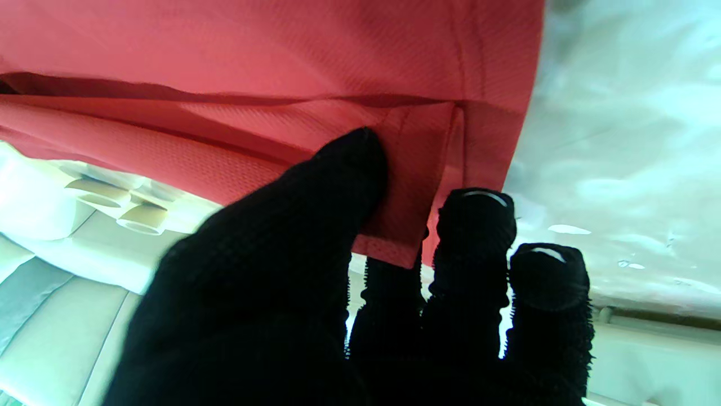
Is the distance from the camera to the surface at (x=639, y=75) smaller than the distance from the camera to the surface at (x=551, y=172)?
Yes.
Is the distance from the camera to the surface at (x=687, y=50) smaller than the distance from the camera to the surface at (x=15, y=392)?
Yes.
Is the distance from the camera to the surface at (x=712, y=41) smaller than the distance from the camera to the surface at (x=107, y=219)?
Yes.
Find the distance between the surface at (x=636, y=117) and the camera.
9.0 centimeters.
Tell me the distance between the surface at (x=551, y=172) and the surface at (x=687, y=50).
5.8 centimeters.
